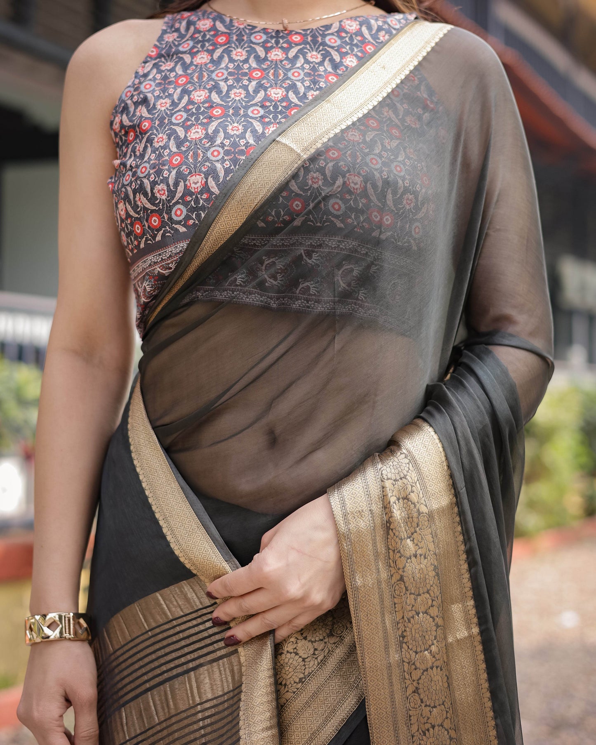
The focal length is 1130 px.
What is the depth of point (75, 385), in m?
1.111
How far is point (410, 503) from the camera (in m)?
0.977
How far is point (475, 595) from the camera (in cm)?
98.8
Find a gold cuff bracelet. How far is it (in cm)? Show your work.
Position in the image: (62, 629)
Opposite edges: (24, 629), (89, 625)
Apparent span = √((89 - 24)² + (629 - 625)²) = 65 px
Physical span ≈ 6.0 cm
Depth = focal length · physical span / apparent span = 1130 · 6.0 / 65 = 104.3 cm
